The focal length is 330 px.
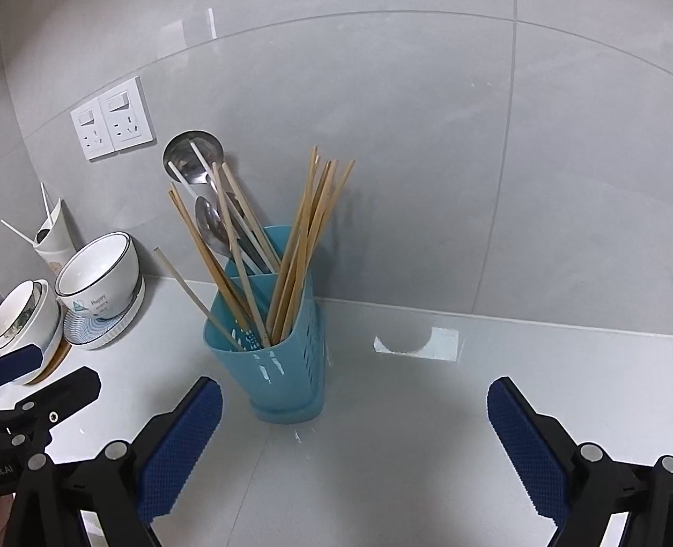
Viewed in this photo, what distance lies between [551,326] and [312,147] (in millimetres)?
359

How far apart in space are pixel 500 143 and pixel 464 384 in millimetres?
247

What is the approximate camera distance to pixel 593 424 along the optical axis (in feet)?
0.819

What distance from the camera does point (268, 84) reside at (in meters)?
0.269

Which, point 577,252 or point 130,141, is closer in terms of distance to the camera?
point 577,252

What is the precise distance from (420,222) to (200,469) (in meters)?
0.347

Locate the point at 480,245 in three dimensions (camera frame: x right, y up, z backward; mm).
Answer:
(150, 31, -322)

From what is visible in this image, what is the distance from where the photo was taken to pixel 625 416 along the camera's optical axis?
24.3 centimetres

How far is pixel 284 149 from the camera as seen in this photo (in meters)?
0.313

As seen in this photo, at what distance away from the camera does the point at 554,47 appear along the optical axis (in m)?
0.173

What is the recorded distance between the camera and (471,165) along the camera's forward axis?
270 mm

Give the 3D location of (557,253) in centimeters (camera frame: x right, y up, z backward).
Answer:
(23.5, 2.4, -29.5)

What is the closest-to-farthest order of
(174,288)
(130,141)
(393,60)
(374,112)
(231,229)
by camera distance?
(393,60) → (374,112) → (231,229) → (130,141) → (174,288)

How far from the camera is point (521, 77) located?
20.2 cm

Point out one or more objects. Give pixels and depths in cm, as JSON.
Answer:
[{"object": "steel spoon", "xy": [216, 224], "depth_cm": 30.8}, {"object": "steel ladle", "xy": [189, 156], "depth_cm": 29.7}]

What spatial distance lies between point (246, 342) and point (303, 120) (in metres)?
0.217

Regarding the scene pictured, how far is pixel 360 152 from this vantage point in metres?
0.295

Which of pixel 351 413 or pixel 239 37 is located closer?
pixel 239 37
